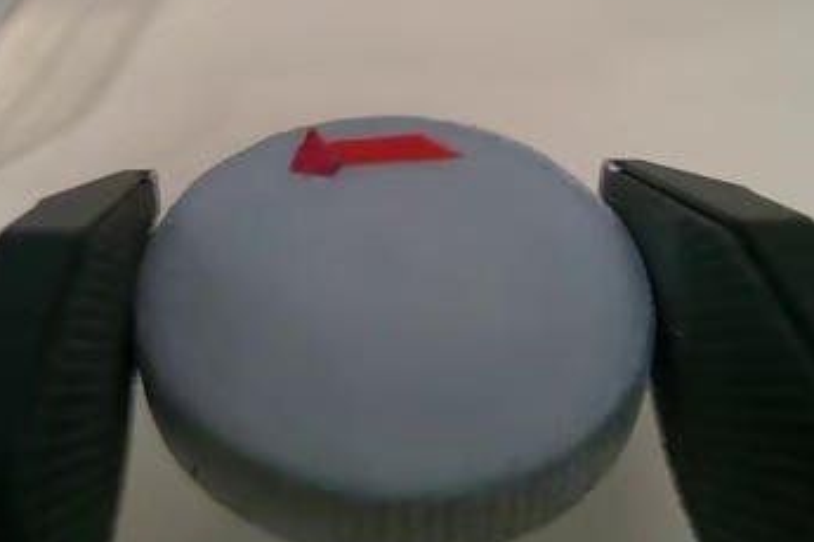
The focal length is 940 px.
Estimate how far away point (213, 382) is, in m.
0.08
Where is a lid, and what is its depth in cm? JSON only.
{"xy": [392, 326], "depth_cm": 8.0}
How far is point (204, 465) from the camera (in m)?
0.08
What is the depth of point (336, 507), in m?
0.07
